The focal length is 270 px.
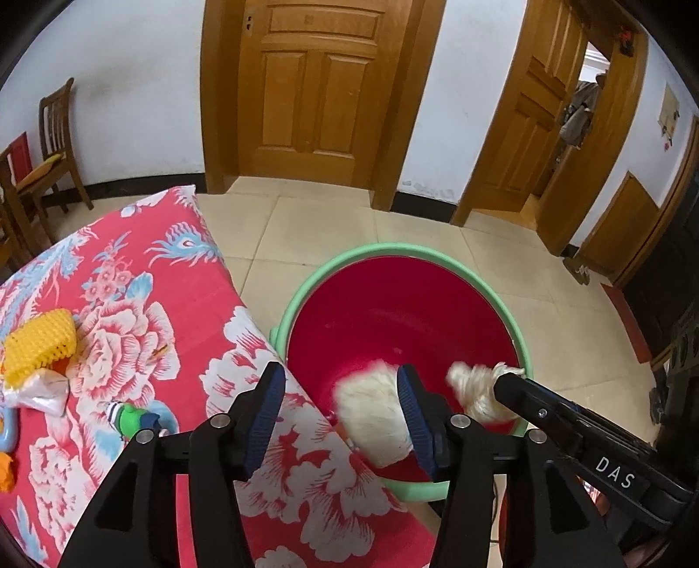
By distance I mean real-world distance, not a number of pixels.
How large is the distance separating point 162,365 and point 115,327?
63 mm

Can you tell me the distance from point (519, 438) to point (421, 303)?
0.867ft

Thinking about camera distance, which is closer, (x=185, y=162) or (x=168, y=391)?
(x=168, y=391)

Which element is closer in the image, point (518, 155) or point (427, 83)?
point (427, 83)

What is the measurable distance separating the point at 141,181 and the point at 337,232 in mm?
1218

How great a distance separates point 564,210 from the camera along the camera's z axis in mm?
1354

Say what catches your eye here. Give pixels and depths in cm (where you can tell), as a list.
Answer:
- red flowered cloth [131, 306]: 17.4 cm
- crumpled cream paper ball [371, 415]
- white plastic bag [39, 389]
- yellow sponge [39, 345]

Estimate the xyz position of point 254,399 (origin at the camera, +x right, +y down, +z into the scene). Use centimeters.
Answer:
(-3.2, 3.6, 8.9)

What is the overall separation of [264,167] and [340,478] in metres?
1.553

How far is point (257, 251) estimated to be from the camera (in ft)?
3.385

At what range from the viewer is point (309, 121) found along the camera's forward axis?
1161 mm

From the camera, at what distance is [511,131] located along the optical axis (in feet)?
3.815

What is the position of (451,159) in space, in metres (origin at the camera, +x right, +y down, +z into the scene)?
(0.518, -0.670, 1.095)

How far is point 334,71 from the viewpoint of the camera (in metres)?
0.945

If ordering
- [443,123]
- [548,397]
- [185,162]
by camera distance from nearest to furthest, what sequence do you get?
[548,397] < [443,123] < [185,162]

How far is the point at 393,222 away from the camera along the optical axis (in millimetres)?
1289

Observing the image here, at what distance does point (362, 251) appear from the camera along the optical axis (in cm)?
27.5

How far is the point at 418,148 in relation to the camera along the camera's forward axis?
1.071 meters
